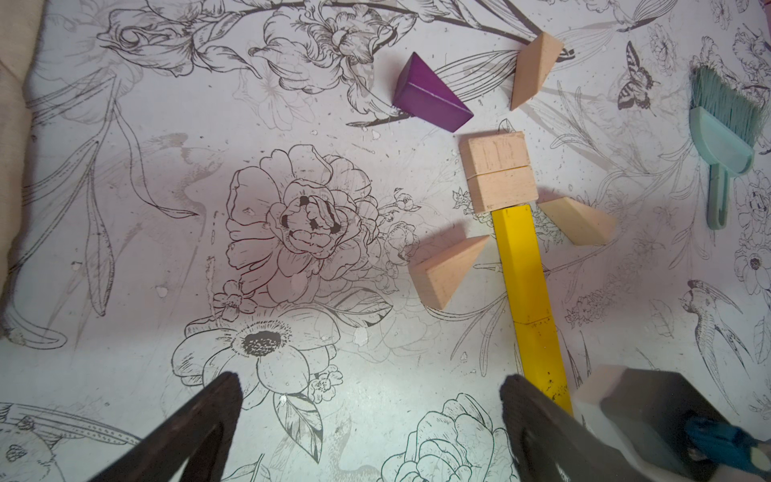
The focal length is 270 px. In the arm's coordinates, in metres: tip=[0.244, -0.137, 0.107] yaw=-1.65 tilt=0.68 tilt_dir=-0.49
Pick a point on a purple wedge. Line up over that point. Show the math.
Purple wedge: at (430, 95)
Going straight down, the gripper lands at: (329, 336)
Error right in the image ≈ 0.064 m
Error up in the image ≈ 0.161 m
Image right, in the arm's axes = (cos(yaw), sin(yaw)) = (cos(-1.65), sin(-1.65)) = (-0.079, -0.997)
Image up, in the arm's axes = (-sin(yaw), cos(yaw)) = (0.997, -0.079)
Move = error right × image right + error up × image up = 0.064 × (-0.079, -0.997) + 0.161 × (0.997, -0.079) = (0.155, -0.077) m
New position = tip + move = (0.244, -0.137) + (0.155, -0.077) = (0.399, -0.214) m
Length of the move = √(0.155² + (-0.077)²) = 0.173 m
Lined up before the move (within 0.02 m)? 0.173 ≥ 0.02, so no
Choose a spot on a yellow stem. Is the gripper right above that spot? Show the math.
Yellow stem: at (527, 284)
Going straight down, the gripper lands at: (329, 336)
Error right in the image ≈ 0.163 m
Error up in the image ≈ 0.032 m
Image right, in the arm's axes = (cos(yaw), sin(yaw)) = (cos(-1.65), sin(-1.65)) = (-0.079, -0.997)
Image up, in the arm's axes = (-sin(yaw), cos(yaw)) = (0.997, -0.079)
Move = error right × image right + error up × image up = 0.163 × (-0.079, -0.997) + 0.032 × (0.997, -0.079) = (0.019, -0.165) m
New position = tip + move = (0.244, -0.137) + (0.019, -0.165) = (0.263, -0.302) m
Length of the move = √(0.019² + (-0.165)²) = 0.166 m
Lined up (within 0.02 m)? 0.166 ≥ 0.02, so no
